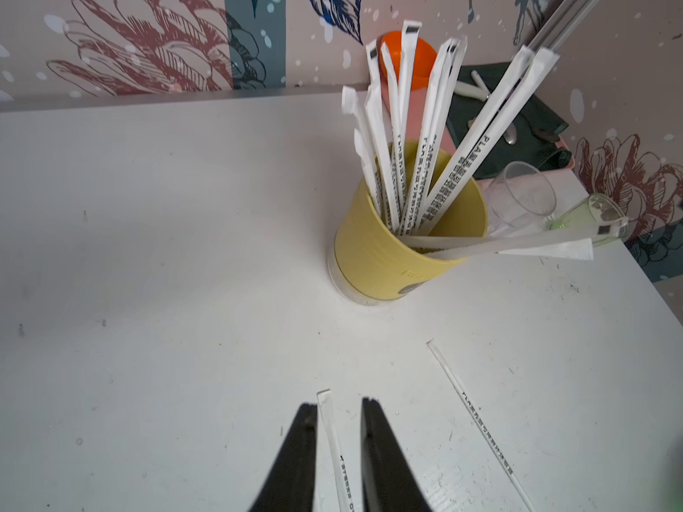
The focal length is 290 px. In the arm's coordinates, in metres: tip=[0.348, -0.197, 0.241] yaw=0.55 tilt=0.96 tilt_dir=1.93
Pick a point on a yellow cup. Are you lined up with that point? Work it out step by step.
Yellow cup: at (375, 268)
Where the gripper would land if it went straight down: (280, 407)
Gap right in the image ~ 0.066 m
Gap up in the image ~ 0.106 m
Image right, in the arm's axes = (cos(yaw), sin(yaw)) = (cos(0.55), sin(0.55)) = (0.853, 0.523)
Image up, in the arm's axes = (-sin(yaw), cos(yaw)) = (-0.523, 0.853)
Move = gap right * image right + gap up * image up = 0.066 * (0.853, 0.523) + 0.106 * (-0.523, 0.853) = (0.001, 0.125) m
New position = tip + move = (0.348, -0.197) + (0.001, 0.125) = (0.349, -0.072) m
Length of the move = sqrt(0.001**2 + 0.125**2) = 0.125 m
Lined up (within 0.02 m)? 0.125 >= 0.02, so no
